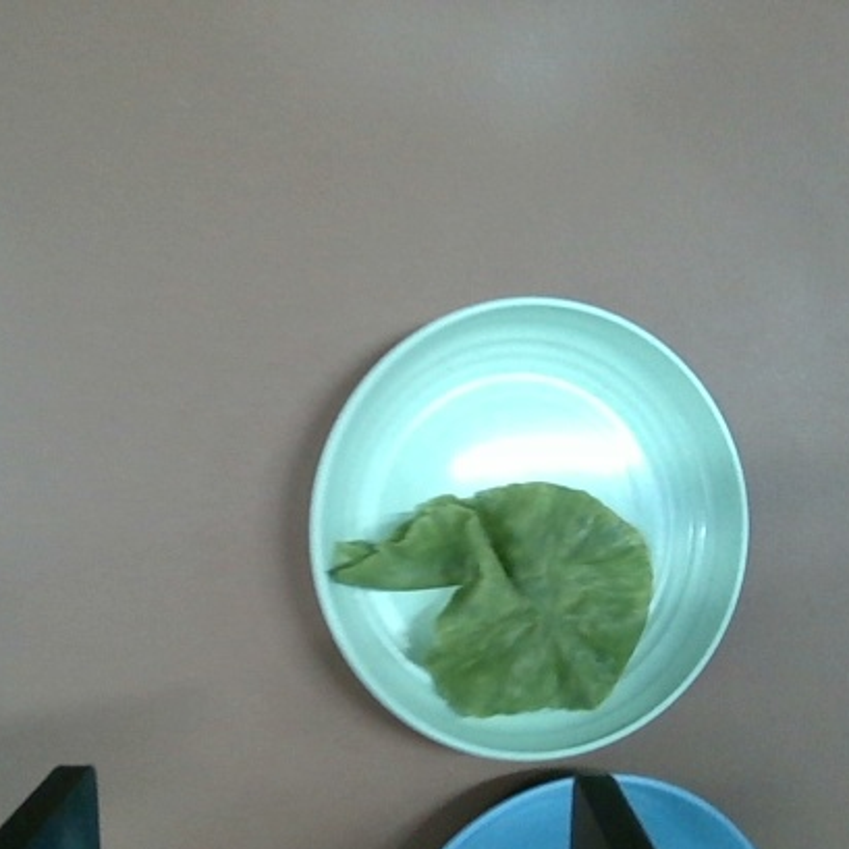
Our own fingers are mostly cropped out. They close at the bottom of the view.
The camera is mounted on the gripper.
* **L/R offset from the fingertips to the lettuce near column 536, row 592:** 76 millimeters to the right
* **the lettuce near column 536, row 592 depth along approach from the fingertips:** 192 millimeters
